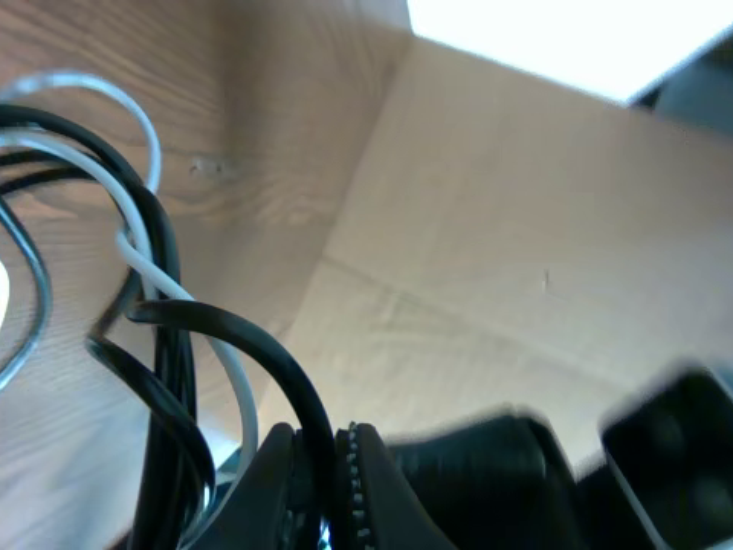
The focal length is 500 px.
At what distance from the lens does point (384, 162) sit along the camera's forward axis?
868 mm

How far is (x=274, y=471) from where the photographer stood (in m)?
0.07

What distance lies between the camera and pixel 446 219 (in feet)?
2.83

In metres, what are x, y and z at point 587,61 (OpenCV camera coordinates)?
(0.307, -0.298, 0.717)

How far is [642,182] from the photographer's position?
81.4cm

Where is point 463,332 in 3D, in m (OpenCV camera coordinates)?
(0.165, 0.099, 0.875)

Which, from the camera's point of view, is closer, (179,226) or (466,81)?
(179,226)

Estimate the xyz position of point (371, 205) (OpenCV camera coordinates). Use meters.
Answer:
(0.007, -0.122, 0.878)

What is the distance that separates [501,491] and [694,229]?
80.6cm

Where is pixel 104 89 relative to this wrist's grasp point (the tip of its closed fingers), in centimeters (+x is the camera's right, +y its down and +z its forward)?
(-12.4, -12.8, 14.5)

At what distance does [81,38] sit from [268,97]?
216 mm

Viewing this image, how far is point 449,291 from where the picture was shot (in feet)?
2.86

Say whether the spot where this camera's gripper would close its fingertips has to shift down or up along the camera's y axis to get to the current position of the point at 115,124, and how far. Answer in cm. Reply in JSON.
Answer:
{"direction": "up", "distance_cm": 11.5}

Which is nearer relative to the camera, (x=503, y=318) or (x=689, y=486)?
(x=689, y=486)

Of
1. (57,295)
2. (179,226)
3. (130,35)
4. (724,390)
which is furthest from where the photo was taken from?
(179,226)

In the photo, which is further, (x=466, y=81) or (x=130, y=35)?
(x=466, y=81)

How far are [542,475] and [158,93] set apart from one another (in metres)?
0.27

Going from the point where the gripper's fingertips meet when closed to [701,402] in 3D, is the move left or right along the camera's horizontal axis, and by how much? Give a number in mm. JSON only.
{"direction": "right", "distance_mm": 95}

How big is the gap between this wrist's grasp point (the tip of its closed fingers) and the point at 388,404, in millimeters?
834

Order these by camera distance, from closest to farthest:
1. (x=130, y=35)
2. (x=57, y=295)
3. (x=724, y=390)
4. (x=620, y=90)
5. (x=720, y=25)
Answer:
(x=724, y=390) < (x=130, y=35) < (x=57, y=295) < (x=720, y=25) < (x=620, y=90)

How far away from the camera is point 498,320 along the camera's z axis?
2.840 ft

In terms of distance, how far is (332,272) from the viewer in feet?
2.95

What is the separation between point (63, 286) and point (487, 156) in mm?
714

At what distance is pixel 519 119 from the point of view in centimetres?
83.0

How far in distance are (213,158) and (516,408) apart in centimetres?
69.9

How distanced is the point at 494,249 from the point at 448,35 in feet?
1.16

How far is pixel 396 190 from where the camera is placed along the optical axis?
0.87 metres
